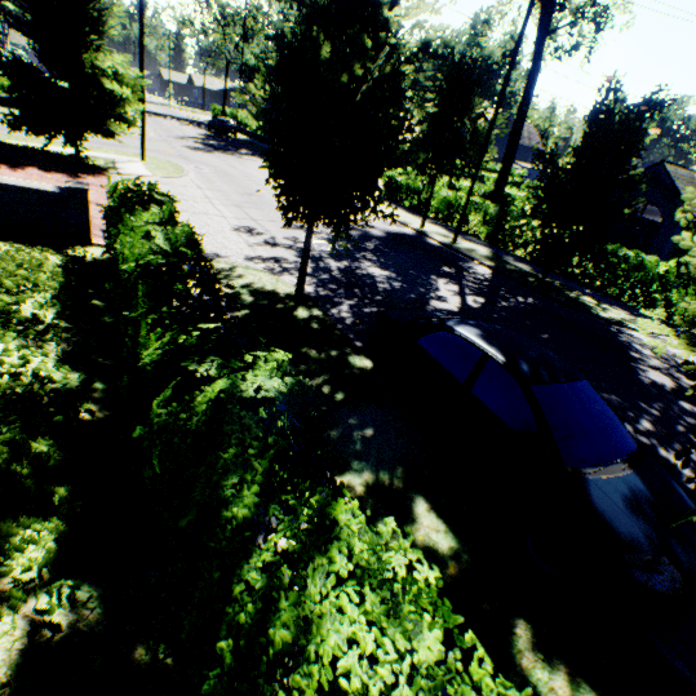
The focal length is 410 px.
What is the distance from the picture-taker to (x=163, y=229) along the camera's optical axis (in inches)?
266

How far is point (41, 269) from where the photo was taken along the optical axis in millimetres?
7260

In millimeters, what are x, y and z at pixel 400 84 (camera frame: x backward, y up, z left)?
(-6981, 4582, -918)

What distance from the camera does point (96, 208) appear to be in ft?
39.8

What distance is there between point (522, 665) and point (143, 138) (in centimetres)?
2380

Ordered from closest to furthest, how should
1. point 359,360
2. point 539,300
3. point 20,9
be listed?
point 359,360, point 539,300, point 20,9

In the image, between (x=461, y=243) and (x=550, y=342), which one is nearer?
(x=550, y=342)

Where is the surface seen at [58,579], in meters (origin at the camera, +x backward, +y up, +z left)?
(-2.92, -1.59, 2.01)

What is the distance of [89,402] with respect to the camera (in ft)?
16.1

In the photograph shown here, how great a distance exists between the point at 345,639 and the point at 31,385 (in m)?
4.27

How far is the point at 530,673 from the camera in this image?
358 centimetres

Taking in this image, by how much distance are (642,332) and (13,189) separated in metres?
10.8

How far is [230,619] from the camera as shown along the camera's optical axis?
2.08 metres

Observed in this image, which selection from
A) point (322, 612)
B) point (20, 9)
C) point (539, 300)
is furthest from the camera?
point (20, 9)

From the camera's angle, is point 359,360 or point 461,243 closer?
point 359,360

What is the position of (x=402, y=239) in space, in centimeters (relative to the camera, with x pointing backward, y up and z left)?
(-1734, 464, -230)

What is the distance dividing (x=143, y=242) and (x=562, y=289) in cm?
1410

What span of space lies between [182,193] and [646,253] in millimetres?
23498

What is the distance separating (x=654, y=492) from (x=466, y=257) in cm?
1366

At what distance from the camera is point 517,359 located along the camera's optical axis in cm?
517

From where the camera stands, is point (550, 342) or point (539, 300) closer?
point (550, 342)

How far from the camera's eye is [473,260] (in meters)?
16.6

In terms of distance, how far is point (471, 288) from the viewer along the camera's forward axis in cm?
1320
